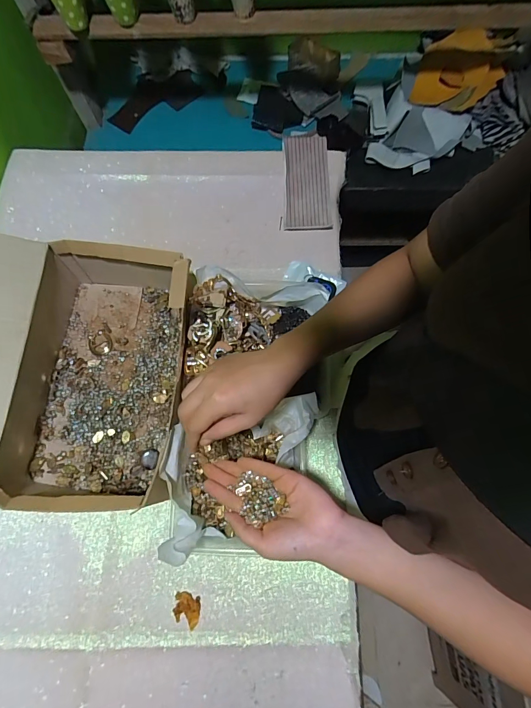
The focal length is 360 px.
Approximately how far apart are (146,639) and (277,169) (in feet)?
2.377

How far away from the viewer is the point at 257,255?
606 millimetres

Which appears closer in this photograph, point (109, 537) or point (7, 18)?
point (109, 537)

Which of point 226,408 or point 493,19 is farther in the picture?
point 493,19

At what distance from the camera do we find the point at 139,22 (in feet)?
1.949

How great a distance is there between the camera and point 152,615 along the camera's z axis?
45.5cm

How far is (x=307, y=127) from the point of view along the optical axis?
2.721 feet

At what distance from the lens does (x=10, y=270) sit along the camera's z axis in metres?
0.467

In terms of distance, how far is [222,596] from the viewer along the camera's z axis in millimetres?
461

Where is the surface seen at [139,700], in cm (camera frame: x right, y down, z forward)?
(-14.9, 41.2, 42.8)

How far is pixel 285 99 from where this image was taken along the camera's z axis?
82.5 cm

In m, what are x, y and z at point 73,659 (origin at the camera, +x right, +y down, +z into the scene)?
(-0.235, 0.375, 0.441)

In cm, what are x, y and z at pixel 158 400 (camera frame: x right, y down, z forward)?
(-15.7, 6.9, 52.7)

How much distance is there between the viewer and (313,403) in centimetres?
48.0

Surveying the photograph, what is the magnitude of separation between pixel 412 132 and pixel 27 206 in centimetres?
76.9

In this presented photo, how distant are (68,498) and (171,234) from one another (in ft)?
1.409

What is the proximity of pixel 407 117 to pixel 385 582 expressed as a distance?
2.786 feet

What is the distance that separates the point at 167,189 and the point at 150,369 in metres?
0.327

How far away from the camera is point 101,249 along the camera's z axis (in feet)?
1.635

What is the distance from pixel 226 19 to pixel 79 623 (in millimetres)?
921

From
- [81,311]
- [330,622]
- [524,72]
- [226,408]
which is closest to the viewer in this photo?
[226,408]

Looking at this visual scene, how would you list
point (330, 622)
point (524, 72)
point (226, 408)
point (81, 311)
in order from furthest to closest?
1. point (524, 72)
2. point (81, 311)
3. point (330, 622)
4. point (226, 408)

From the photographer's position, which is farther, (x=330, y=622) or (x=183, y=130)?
(x=183, y=130)
